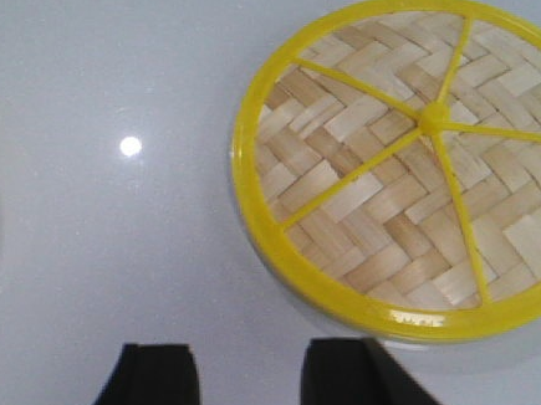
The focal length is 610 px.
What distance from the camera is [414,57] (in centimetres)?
36.8

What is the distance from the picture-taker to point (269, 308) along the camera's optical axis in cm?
34.1

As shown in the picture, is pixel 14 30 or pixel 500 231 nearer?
pixel 500 231

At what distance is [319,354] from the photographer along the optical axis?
0.357 feet

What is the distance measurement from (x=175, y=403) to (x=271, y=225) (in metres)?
0.250

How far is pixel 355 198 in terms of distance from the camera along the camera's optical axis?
33.4cm

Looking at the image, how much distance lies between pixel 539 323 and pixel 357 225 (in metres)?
0.111

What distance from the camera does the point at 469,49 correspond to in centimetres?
37.4

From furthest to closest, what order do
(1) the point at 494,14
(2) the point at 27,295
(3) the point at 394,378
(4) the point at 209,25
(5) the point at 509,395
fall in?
1. (4) the point at 209,25
2. (1) the point at 494,14
3. (2) the point at 27,295
4. (5) the point at 509,395
5. (3) the point at 394,378

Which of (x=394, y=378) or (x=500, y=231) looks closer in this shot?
(x=394, y=378)

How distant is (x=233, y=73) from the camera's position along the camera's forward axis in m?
0.406

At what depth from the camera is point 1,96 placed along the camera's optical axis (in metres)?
0.401

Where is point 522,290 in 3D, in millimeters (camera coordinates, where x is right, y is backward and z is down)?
(129, -322, 45)

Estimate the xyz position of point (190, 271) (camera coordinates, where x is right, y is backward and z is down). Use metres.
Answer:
(-0.046, -0.350, 0.040)

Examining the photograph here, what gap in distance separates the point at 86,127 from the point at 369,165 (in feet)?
0.598

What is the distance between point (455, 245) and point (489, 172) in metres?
0.045

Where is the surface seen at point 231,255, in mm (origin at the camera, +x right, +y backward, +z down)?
(-22, -355, 31)

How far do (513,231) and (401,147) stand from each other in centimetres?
7.2

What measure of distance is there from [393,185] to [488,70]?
95 mm

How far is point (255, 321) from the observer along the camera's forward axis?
1.111ft

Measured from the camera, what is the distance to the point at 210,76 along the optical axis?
0.405 m

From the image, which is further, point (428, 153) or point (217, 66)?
point (217, 66)

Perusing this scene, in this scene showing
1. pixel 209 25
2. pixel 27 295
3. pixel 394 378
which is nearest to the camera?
pixel 394 378
